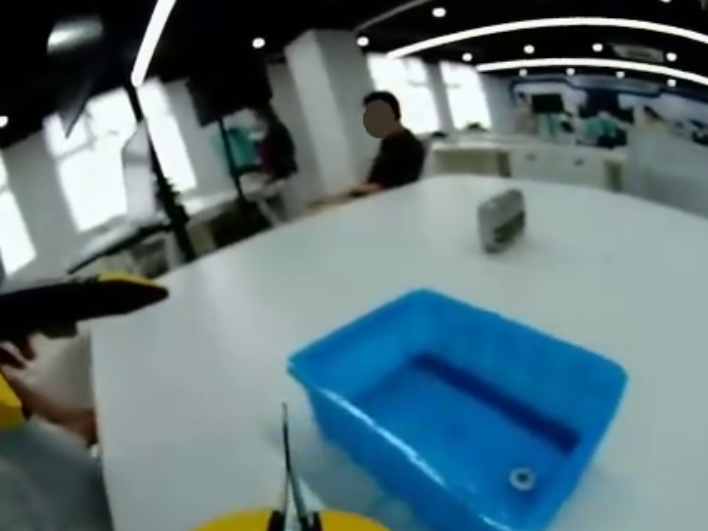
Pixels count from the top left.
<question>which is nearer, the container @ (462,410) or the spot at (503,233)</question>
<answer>The container @ (462,410).</answer>
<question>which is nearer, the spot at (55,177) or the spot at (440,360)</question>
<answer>The spot at (440,360).</answer>
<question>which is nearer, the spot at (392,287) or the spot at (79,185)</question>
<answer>The spot at (392,287).</answer>
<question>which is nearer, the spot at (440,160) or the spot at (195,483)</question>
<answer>The spot at (195,483).</answer>
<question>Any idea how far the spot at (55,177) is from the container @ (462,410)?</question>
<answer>172.1 inches.</answer>
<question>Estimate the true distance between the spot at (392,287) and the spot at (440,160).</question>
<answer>115.8 inches.</answer>
